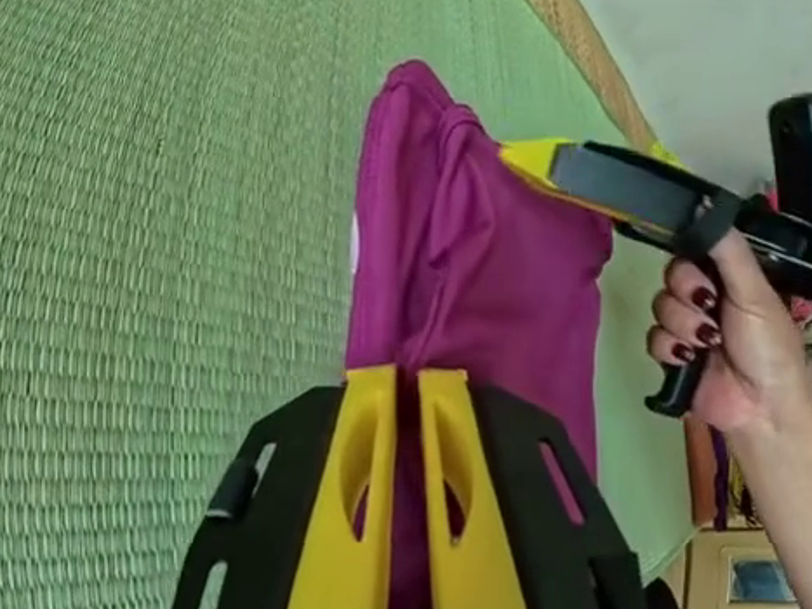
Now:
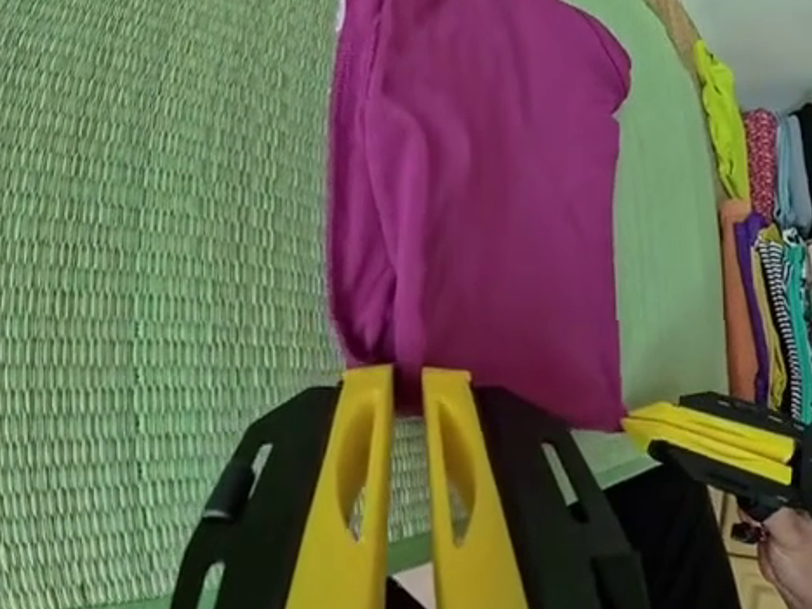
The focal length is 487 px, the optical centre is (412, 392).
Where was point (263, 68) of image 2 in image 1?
[275, 338]
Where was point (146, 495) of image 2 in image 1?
out of view
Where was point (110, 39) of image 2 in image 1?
[106, 332]
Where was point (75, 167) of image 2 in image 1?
[96, 513]
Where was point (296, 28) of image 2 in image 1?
[304, 273]
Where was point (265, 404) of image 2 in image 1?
out of view
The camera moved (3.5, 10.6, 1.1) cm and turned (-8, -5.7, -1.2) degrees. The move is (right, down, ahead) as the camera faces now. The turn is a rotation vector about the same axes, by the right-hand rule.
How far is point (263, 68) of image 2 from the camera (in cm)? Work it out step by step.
In image 1: (275, 338)
Lens distortion: too large to triangulate
Depth by eye ≈ 20.9 cm
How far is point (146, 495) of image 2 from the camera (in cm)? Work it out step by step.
In image 1: out of view, so can't triangulate
Depth by eye ≈ 17.1 cm
